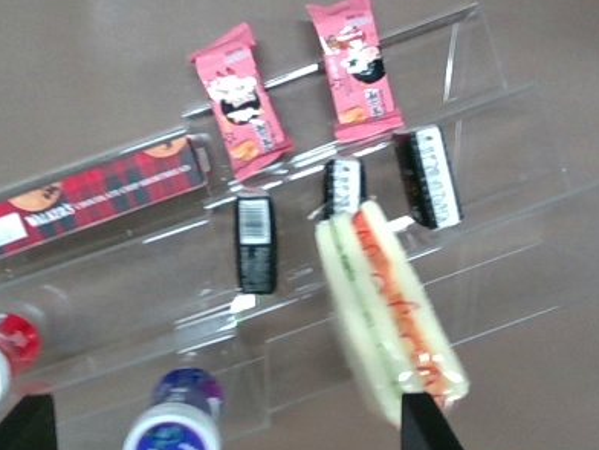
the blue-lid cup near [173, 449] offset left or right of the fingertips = 4.9cm left.
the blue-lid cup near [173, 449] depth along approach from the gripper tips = 17.7cm.
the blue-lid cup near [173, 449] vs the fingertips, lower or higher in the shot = Lower.
